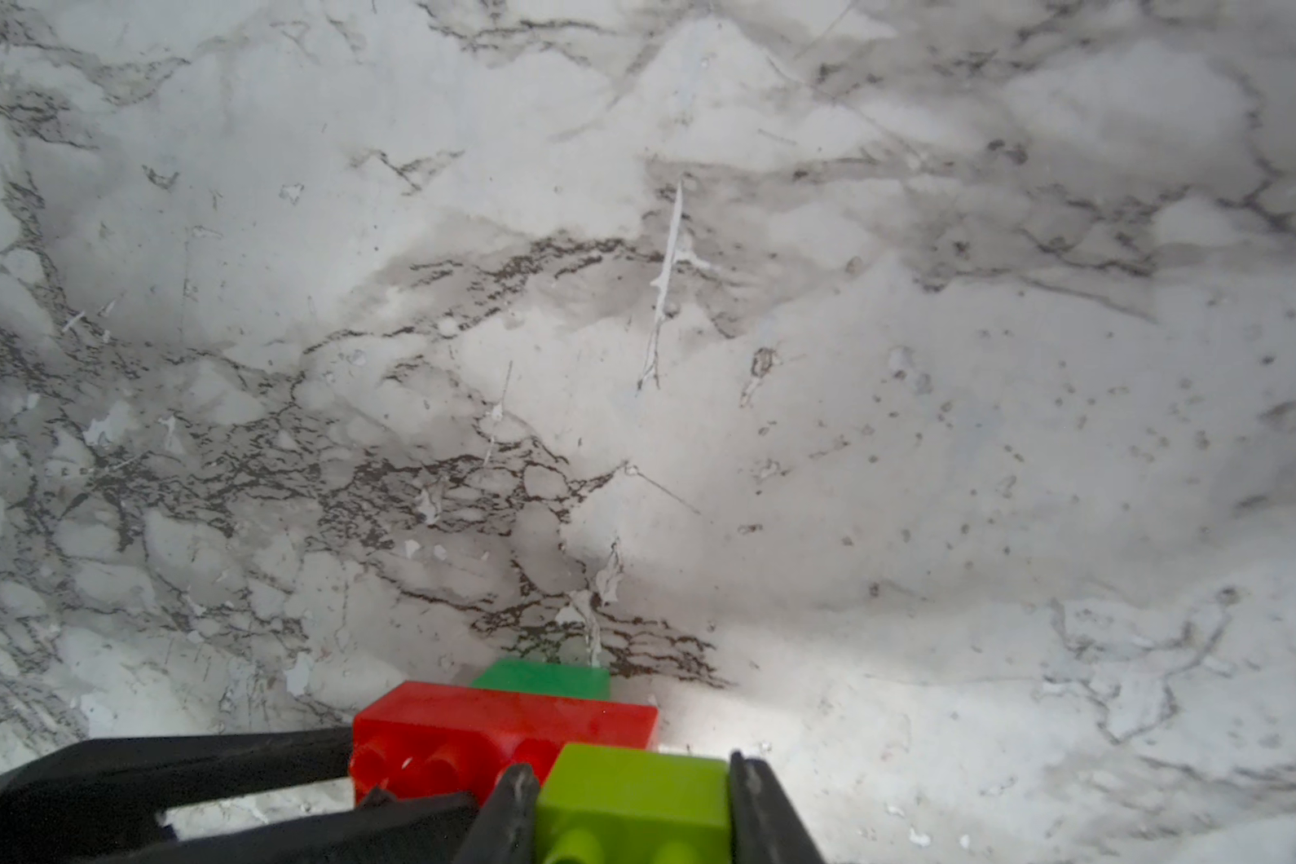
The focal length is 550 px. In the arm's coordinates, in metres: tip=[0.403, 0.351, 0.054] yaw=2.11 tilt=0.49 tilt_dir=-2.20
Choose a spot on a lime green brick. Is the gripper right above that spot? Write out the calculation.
Lime green brick: at (630, 809)
Going straight down, the gripper lands at: (624, 798)
Offset right in the image ≈ 0.004 m
Offset up in the image ≈ 0.008 m, after correcting for the viewing angle (in raw pixels, the point is below the landing spot)
Image right, in the arm's axes = (cos(yaw), sin(yaw)) = (cos(2.11), sin(2.11)) = (-0.513, 0.858)
Image up, in the arm's axes = (-sin(yaw), cos(yaw)) = (-0.858, -0.513)
Move = offset right * image right + offset up * image up = 0.004 * (-0.513, 0.858) + 0.008 * (-0.858, -0.513) = (-0.009, -0.001) m
Target = tip + move = (0.403, 0.351) + (-0.009, -0.001) = (0.394, 0.350) m
Distance to move = sqrt((-0.009)^2 + (-0.001)^2) = 0.009 m
Lined up (within 0.02 m)? 0.009 < 0.02, so yes
